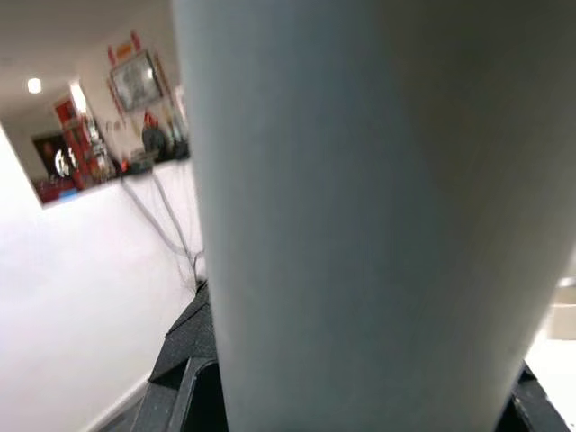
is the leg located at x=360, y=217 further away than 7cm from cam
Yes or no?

no

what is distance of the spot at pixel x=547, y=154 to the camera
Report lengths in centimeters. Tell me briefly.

About 4.6cm from the camera.

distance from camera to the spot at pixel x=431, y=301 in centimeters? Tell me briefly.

5.0cm.

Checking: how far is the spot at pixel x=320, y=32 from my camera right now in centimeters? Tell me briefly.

Approximately 4.2cm.

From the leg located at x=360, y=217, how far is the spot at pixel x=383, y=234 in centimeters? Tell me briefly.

They're about 0.4cm apart.

